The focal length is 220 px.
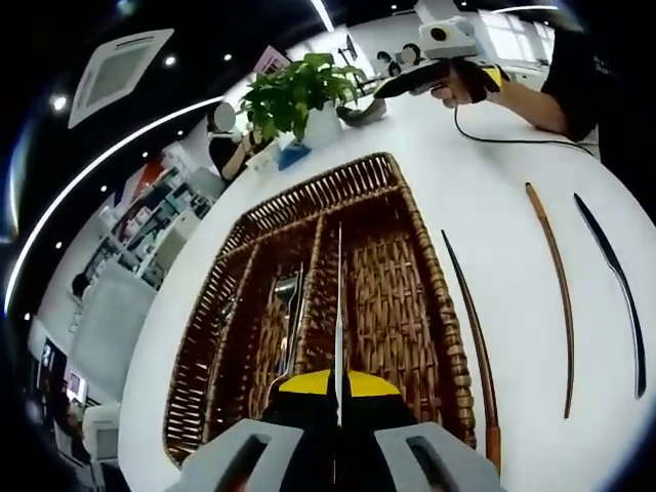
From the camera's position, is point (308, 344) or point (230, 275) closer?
point (308, 344)

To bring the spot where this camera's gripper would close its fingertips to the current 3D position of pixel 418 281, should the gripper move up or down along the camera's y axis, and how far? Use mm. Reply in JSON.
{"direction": "up", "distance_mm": 38}

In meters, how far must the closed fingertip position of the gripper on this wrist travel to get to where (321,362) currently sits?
0.016

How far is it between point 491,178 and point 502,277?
0.144 metres

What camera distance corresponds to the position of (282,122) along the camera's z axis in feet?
1.518

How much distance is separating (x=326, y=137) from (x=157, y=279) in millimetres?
3876

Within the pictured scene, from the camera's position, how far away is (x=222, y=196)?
0.910 m

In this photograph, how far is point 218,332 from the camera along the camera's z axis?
228mm

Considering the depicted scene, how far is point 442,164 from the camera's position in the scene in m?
0.259

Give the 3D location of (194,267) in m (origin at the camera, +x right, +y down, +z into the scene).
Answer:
(-0.373, 0.003, 0.464)

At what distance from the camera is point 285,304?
20.2cm

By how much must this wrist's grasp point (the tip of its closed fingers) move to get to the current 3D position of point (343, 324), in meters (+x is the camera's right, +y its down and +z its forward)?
(0.006, -0.005, 0.041)

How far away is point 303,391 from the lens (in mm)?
82

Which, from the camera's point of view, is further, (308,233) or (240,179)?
(240,179)

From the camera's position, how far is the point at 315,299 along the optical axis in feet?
0.489

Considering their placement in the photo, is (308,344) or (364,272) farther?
(364,272)

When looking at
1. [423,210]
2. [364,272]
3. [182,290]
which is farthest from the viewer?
[182,290]

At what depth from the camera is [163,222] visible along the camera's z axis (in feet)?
8.973

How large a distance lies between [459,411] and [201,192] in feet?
5.605

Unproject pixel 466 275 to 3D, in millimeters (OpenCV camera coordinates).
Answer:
(100, 7, 150)

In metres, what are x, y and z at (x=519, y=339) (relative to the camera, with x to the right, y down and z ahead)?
(0.119, 0.049, 0.100)

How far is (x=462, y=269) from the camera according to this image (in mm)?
155

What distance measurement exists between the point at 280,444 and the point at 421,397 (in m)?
0.093

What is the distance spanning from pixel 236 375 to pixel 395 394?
0.464ft

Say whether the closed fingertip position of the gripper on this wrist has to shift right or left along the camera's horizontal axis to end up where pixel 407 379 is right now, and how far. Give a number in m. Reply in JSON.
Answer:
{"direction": "right", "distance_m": 0.045}

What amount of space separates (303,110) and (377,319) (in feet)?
1.833

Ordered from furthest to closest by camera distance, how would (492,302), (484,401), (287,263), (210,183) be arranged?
(210,183) → (287,263) → (492,302) → (484,401)
